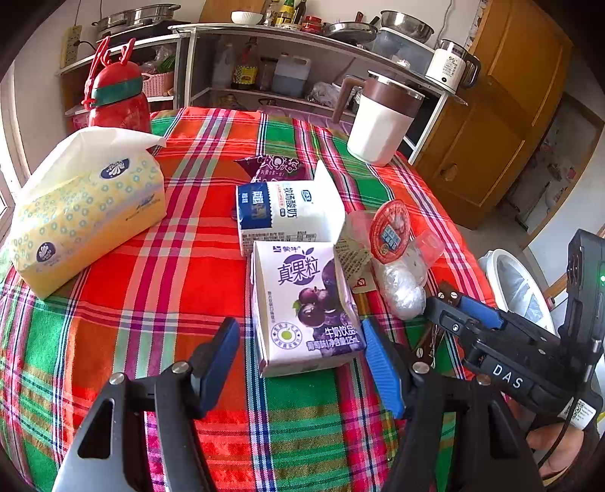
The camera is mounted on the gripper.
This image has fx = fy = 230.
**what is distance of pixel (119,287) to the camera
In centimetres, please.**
approx. 12.3 centimetres

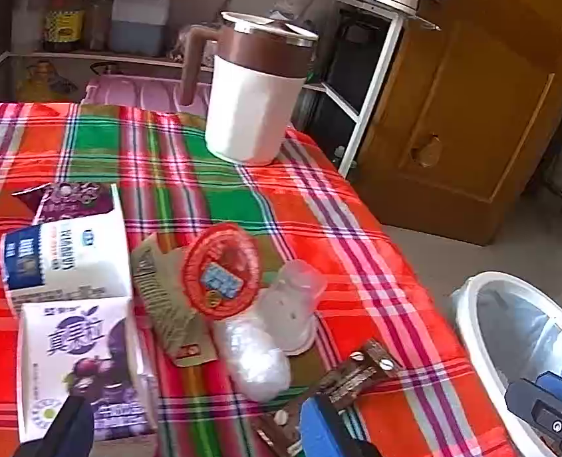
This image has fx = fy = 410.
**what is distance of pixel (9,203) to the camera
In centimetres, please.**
approx. 24.5 centimetres

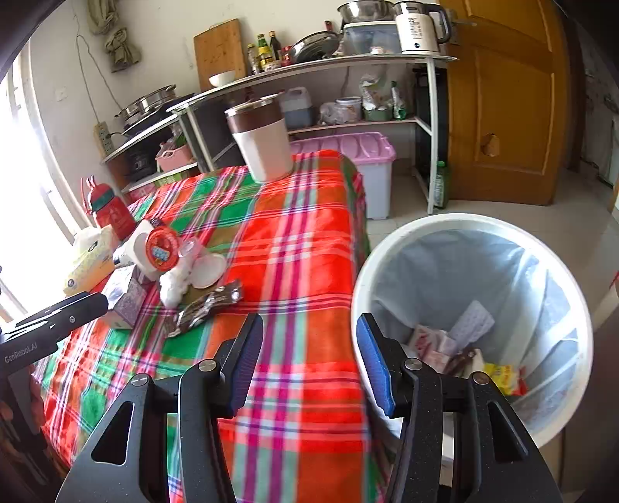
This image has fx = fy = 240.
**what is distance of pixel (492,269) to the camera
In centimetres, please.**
approx. 21.6 centimetres

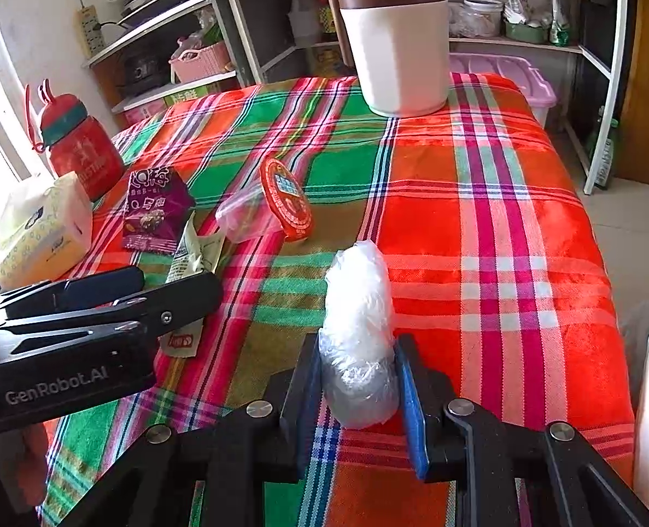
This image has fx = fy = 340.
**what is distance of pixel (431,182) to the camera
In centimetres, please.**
approx. 18.5 centimetres

